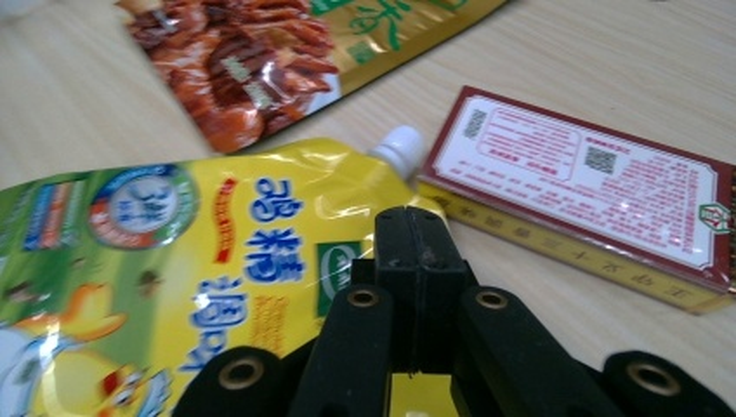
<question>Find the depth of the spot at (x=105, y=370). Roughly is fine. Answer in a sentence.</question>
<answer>The spot at (x=105, y=370) has a depth from the camera of 13 cm.</answer>
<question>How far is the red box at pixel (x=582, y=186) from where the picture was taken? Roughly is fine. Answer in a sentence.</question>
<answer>The range from the camera to the red box at pixel (x=582, y=186) is 15 cm.</answer>
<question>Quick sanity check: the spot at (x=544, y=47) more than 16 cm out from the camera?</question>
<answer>yes</answer>
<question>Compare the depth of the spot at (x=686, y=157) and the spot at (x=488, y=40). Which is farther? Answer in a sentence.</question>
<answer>Of the spot at (x=686, y=157) and the spot at (x=488, y=40), the more remote from the camera is the spot at (x=488, y=40).</answer>
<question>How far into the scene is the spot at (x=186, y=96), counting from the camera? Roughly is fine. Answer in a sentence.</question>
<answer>The spot at (x=186, y=96) appears at a camera distance of 21 cm.</answer>
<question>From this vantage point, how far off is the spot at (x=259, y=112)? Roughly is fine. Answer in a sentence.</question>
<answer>The range from the camera to the spot at (x=259, y=112) is 20 cm.</answer>
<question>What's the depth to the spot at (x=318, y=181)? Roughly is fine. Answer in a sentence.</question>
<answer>Relative to the camera, the spot at (x=318, y=181) sits at a depth of 16 cm.</answer>
